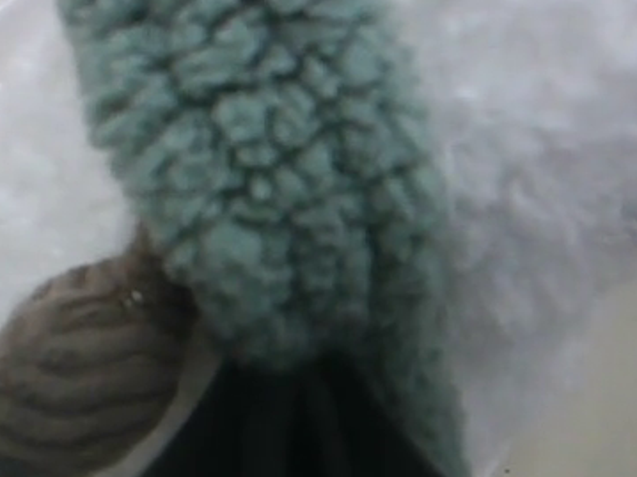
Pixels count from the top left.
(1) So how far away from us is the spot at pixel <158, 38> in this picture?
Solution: Approximately 9.9 centimetres
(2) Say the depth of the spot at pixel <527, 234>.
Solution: Approximately 12.1 centimetres
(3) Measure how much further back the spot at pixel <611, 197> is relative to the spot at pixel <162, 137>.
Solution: Approximately 2.7 centimetres
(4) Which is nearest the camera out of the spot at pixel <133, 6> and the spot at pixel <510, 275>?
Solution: The spot at pixel <133, 6>
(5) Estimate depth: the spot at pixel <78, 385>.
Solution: Approximately 10.7 centimetres
